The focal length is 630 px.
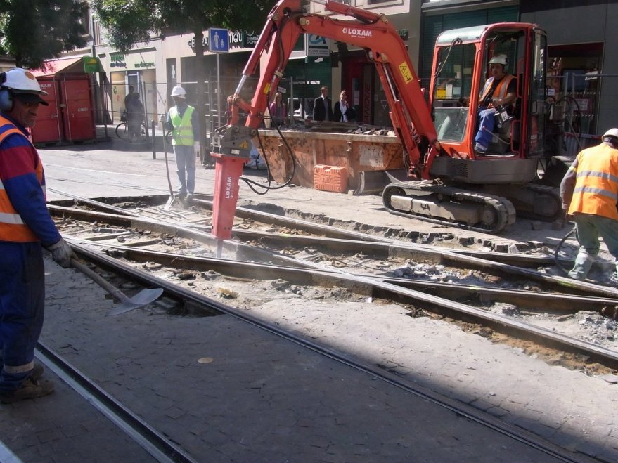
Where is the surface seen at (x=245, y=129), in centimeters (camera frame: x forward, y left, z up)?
(813, 82, 131)

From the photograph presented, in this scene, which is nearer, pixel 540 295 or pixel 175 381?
pixel 175 381

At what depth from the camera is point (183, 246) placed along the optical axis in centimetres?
916

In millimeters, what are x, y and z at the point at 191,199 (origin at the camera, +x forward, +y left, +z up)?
(11832, 2202, 606)

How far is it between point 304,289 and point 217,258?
1461 mm

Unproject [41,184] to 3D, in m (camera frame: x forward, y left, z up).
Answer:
(4.37, 1.86, 0.33)

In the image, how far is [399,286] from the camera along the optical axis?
22.9 feet

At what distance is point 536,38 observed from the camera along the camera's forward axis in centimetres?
995

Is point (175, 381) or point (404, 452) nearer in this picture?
point (404, 452)

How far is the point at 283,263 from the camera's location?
26.4 feet

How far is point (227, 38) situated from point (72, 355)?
12523 mm

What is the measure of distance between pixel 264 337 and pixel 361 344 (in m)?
0.85

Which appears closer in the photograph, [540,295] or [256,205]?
[540,295]

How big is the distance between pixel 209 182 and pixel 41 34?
15.9 meters

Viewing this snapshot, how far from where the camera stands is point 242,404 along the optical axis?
14.6ft

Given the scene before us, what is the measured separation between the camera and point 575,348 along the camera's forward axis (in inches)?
211

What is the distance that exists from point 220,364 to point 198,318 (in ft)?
3.57

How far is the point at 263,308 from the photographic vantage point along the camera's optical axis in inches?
253

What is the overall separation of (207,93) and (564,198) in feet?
49.8

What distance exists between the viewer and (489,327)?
6.00m

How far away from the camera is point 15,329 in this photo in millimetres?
4190

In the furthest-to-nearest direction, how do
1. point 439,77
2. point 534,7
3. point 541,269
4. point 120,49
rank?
1. point 120,49
2. point 534,7
3. point 439,77
4. point 541,269

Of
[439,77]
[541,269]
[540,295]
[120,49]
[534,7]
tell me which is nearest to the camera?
[540,295]
